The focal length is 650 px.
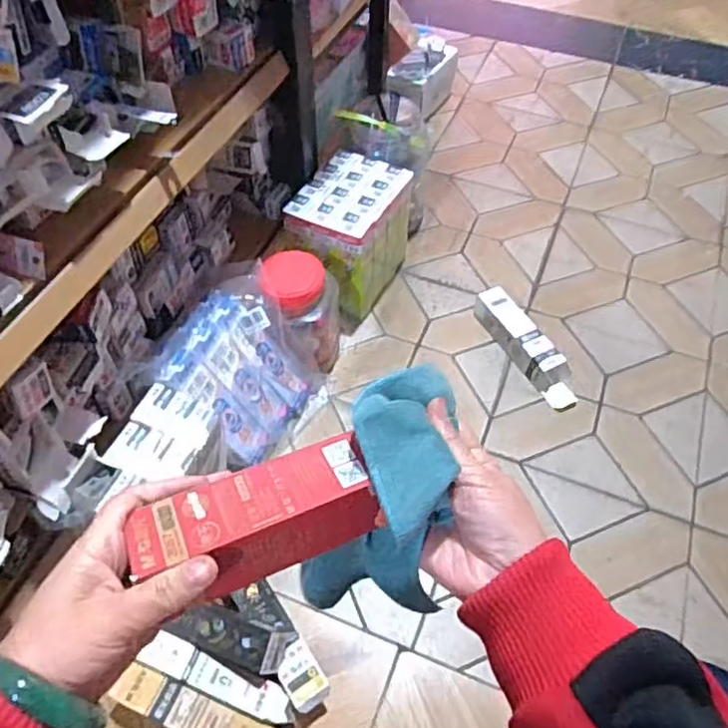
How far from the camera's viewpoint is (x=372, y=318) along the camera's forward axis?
1058 mm

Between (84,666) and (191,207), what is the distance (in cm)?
69.4

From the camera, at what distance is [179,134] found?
71.9 centimetres

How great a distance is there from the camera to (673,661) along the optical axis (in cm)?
32.9

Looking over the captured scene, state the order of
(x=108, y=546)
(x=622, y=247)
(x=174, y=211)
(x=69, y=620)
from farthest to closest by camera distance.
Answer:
1. (x=622, y=247)
2. (x=174, y=211)
3. (x=108, y=546)
4. (x=69, y=620)

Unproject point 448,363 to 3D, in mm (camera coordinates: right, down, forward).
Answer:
(132, -1, 1011)

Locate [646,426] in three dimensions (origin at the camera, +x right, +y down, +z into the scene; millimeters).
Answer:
(415, 91, 948)

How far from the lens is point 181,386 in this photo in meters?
0.79

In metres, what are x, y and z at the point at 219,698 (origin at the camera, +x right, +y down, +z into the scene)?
(-0.153, 0.355, 0.685)

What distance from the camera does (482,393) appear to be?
976 mm

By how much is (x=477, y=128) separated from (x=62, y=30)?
3.130 feet

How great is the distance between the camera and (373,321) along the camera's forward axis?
1055mm

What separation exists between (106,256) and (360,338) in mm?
478

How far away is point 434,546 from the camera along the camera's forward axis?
0.39 metres

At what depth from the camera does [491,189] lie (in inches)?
49.39

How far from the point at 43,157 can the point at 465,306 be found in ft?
2.19

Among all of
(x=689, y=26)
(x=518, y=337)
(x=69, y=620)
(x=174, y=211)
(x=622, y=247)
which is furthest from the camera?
(x=689, y=26)

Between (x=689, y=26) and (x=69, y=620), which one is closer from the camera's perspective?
(x=69, y=620)

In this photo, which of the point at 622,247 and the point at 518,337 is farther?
the point at 622,247

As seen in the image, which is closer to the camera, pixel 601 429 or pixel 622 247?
pixel 601 429

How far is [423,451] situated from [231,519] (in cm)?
11.4

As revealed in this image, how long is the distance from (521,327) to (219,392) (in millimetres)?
470

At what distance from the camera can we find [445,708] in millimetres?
723
